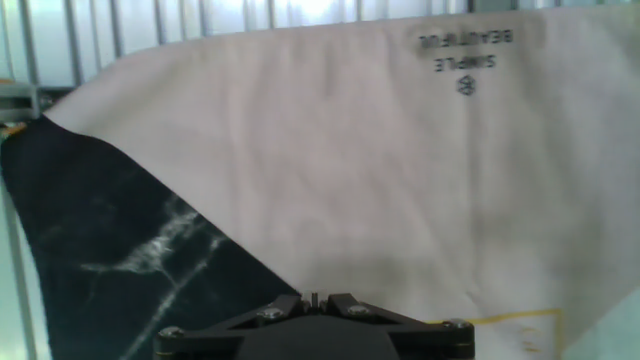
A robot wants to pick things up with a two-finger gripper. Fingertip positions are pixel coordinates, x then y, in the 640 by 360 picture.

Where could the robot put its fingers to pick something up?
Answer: [[70, 88], [114, 135]]

